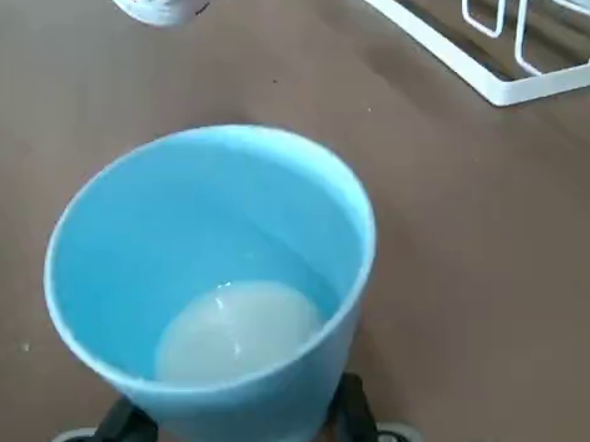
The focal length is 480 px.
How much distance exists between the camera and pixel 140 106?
1.031 ft

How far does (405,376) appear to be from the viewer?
0.555ft

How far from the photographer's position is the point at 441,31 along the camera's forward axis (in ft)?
1.150

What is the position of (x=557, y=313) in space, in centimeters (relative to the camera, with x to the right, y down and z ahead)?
(9.8, 3.5, 18.2)

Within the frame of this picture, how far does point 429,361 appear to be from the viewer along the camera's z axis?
0.565ft

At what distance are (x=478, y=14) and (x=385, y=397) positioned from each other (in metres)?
0.313

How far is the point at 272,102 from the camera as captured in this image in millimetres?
304

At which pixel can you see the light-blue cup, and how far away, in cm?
[211, 283], 16.5 cm

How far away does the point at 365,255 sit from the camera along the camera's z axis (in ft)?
0.323

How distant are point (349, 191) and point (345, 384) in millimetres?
59

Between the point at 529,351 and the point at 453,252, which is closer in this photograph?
the point at 529,351

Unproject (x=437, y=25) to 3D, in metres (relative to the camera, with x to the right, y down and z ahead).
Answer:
(0.105, -0.144, 0.357)

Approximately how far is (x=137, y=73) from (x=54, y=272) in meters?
0.280

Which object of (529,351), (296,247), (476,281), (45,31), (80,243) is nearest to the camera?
(80,243)

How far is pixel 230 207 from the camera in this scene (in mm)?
145

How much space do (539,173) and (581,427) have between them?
0.414 feet

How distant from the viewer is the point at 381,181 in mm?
242

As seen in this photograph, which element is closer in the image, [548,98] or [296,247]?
[296,247]
